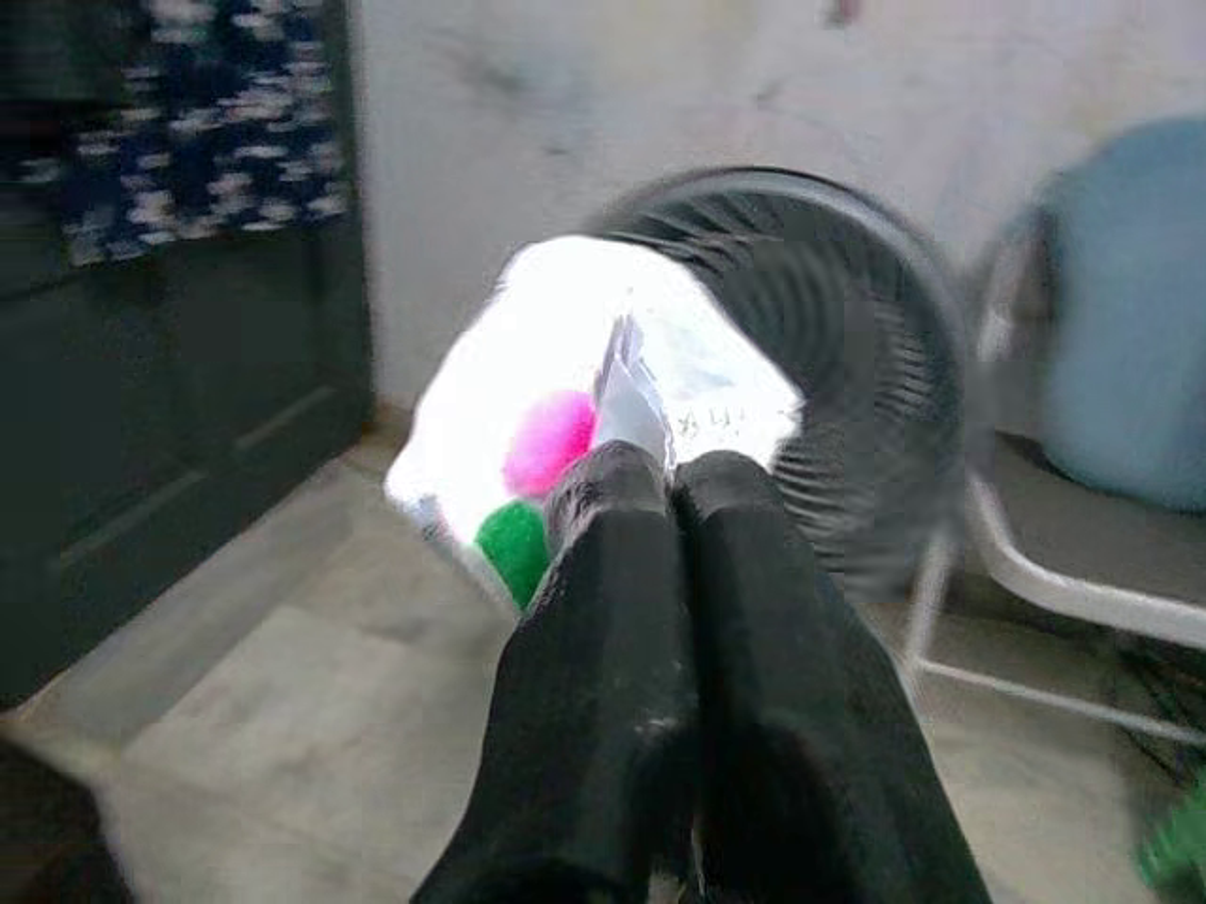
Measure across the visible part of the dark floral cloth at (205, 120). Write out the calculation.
True span ≈ 29.8 cm
Edges: (68, 138), (326, 105)
Apparent span = √((326 - 68)² + (138 - 105)²) = 260 px
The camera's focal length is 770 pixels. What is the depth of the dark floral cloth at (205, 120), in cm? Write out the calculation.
Distance from the camera = focal length · true span / apparent span = 770 · 29.8 / 260 = 88.3 cm
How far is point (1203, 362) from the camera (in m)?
0.866
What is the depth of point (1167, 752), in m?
1.028
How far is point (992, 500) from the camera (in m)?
0.892
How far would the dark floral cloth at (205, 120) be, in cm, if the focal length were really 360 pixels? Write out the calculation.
Distance from the camera = focal length · true span / apparent span = 360 · 29.8 / 260 = 41.3 cm
